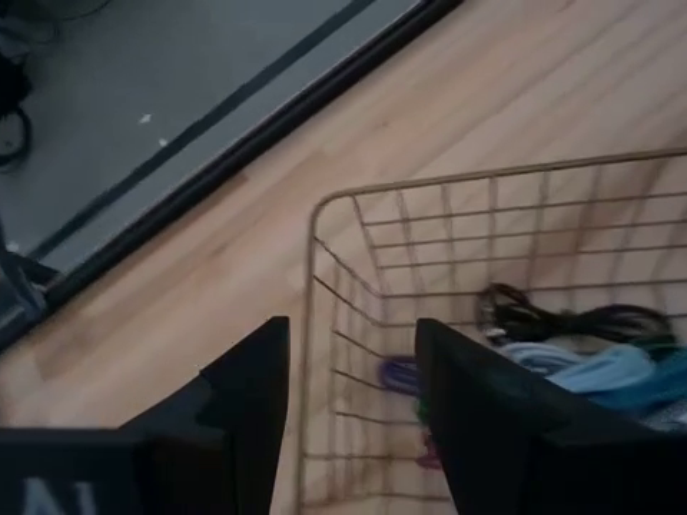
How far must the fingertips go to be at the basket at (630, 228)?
~34.3 centimeters
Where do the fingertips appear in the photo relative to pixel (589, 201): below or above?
below
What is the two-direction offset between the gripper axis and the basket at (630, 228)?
right: 23.3 centimeters, then down: 4.1 centimeters
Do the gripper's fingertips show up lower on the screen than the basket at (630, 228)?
yes
